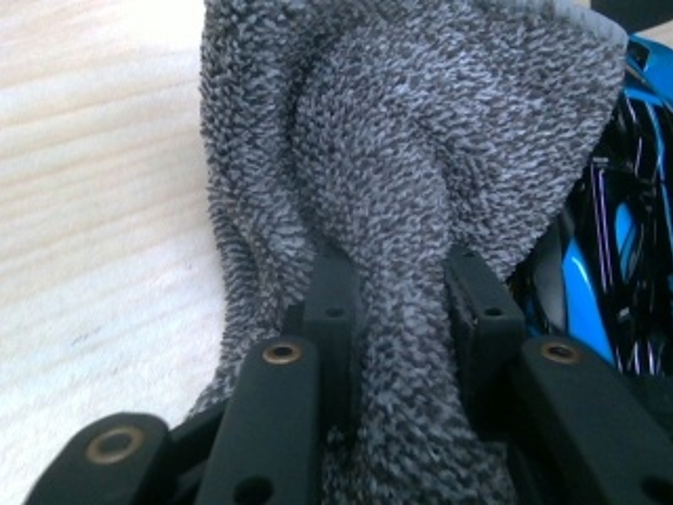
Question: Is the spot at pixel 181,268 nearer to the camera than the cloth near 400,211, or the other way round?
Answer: cloth near 400,211

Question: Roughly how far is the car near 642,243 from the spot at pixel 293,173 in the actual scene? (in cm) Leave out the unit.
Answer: 8.6

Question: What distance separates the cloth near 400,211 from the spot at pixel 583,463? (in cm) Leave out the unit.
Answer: 4.9

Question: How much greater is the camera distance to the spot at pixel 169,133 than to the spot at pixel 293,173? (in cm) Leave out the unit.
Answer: 4.3

